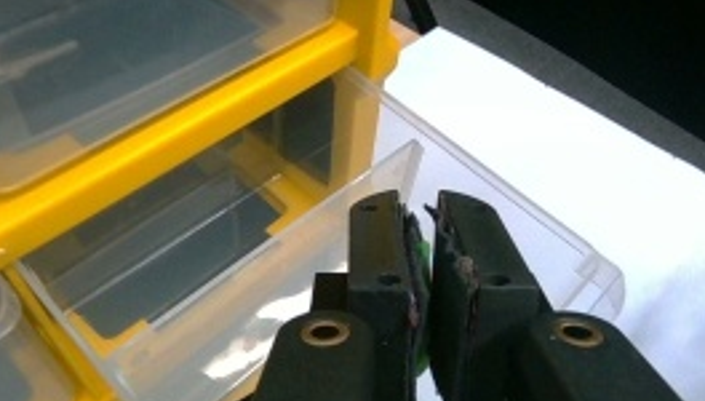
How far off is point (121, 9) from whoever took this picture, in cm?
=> 13.3
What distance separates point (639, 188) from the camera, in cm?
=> 45.1
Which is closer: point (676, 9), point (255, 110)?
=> point (255, 110)
